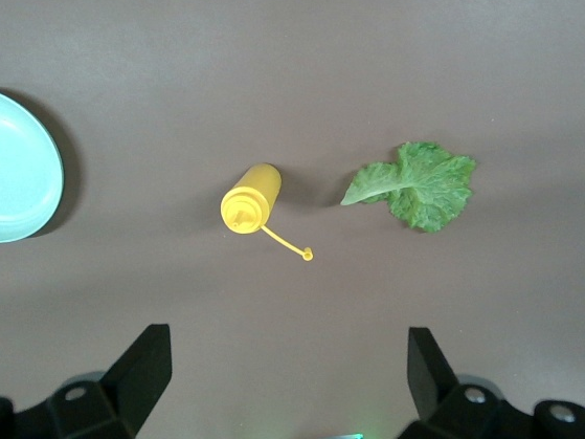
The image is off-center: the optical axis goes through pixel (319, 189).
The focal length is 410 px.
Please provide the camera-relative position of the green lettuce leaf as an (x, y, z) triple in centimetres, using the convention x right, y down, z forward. [12.2, -0.8, 50.8]
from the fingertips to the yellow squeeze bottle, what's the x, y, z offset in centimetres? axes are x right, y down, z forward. [-5.2, -5.0, 22.1]
